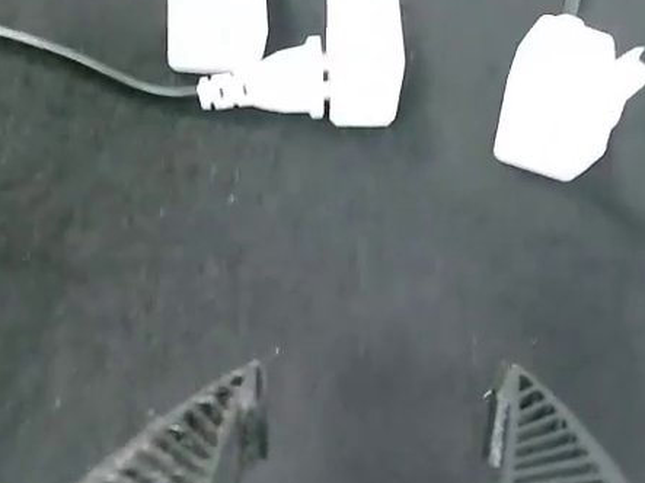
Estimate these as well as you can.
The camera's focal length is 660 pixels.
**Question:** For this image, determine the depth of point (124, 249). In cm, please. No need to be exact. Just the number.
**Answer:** 18

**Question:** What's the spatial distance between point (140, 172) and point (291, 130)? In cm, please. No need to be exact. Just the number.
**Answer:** 5

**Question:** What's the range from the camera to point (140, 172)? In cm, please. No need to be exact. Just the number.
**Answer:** 19

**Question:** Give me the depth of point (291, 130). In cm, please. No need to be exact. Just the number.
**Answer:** 20

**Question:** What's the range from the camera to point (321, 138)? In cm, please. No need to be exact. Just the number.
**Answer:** 20

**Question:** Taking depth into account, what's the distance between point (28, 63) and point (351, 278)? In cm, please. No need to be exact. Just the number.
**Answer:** 11

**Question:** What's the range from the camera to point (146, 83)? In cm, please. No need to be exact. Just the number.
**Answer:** 20

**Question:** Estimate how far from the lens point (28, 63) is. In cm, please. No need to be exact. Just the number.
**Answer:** 20

